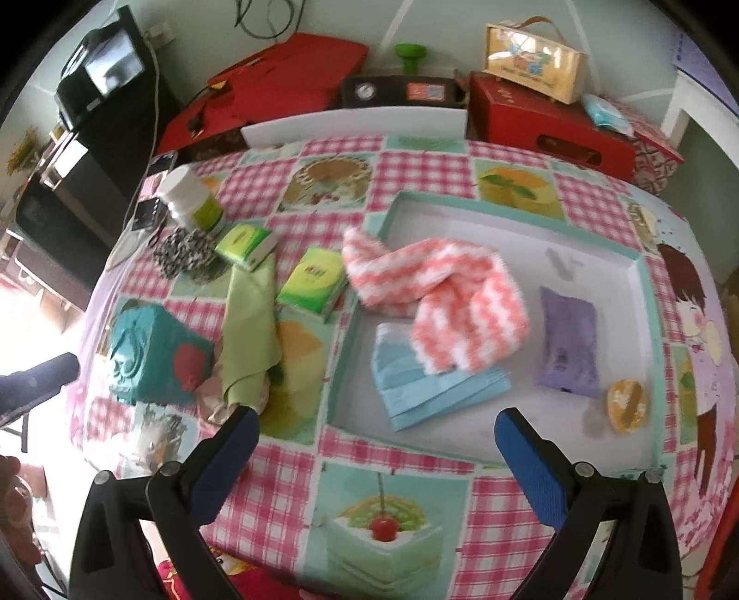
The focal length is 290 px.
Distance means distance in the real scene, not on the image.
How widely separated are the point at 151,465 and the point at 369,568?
9.64 inches

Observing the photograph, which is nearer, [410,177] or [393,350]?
[393,350]

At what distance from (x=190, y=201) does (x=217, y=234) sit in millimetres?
70

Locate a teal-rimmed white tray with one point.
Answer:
(644, 295)

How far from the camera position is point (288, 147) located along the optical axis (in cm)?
37.9

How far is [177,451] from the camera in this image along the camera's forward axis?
0.701 feet

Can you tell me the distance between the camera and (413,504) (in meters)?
0.18

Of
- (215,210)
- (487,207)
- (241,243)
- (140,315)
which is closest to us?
(140,315)

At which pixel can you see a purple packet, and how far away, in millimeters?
[566,344], 191 millimeters

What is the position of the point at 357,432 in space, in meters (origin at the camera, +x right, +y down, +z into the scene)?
(-0.013, 0.081, 0.205)

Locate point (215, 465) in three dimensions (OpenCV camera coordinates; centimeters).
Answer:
(-5.0, 4.3, 7.1)

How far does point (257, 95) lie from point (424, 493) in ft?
2.01

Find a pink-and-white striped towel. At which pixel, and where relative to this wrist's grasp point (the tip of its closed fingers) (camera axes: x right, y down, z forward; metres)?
(443, 295), offset (0.051, -0.059, 0.083)

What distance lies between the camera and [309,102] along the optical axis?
1.181 ft

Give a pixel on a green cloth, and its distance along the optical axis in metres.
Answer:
(251, 318), 0.234 metres

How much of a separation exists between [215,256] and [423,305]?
25.3 centimetres

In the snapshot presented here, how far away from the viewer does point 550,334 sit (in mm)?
198

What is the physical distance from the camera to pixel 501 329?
17.4 cm

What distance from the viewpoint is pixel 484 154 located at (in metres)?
0.32

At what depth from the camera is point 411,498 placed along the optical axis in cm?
18.2

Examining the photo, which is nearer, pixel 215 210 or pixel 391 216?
pixel 391 216
